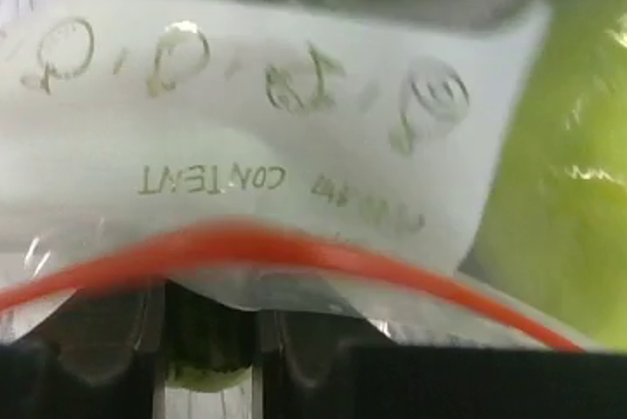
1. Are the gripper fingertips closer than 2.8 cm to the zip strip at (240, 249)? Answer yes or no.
No.
